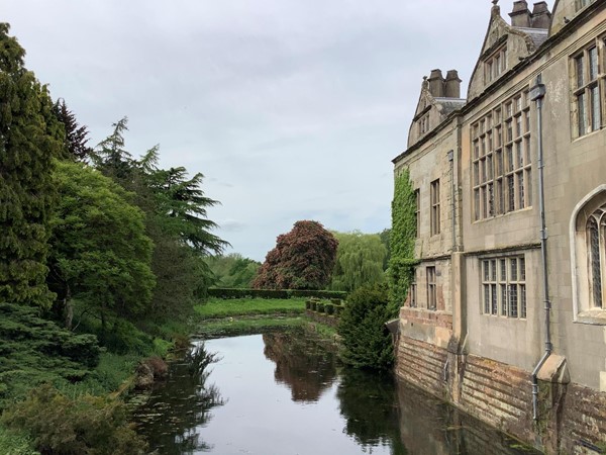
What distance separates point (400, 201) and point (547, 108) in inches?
386

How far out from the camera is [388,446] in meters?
12.0

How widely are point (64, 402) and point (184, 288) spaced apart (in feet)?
53.0

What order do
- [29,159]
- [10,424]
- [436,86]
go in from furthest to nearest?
1. [436,86]
2. [29,159]
3. [10,424]

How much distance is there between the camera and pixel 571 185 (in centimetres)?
1026

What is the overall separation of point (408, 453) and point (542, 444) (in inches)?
107

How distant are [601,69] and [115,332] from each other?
18.3m

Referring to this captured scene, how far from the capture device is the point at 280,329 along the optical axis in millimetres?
41938

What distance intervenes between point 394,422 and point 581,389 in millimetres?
5486

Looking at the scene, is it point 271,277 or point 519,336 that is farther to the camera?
point 271,277

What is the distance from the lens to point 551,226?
35.5 feet

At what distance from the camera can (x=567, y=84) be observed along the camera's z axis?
1051 centimetres

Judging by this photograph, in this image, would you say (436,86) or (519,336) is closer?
(519,336)

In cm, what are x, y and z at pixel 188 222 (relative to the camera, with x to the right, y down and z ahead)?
(-807, -32, 3759)

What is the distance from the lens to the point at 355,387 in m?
18.6

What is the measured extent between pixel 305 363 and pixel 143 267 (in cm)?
1006

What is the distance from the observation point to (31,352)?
13.1 meters

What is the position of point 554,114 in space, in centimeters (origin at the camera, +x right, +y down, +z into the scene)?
(513, -229, 1087)

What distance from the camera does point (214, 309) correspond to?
49.4 metres

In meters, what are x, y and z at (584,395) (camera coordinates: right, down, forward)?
(5.08, 3.04, 9.65)

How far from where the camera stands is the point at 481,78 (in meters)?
14.7

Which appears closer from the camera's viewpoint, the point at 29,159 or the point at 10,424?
the point at 10,424

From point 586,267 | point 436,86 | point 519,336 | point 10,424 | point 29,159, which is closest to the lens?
point 10,424
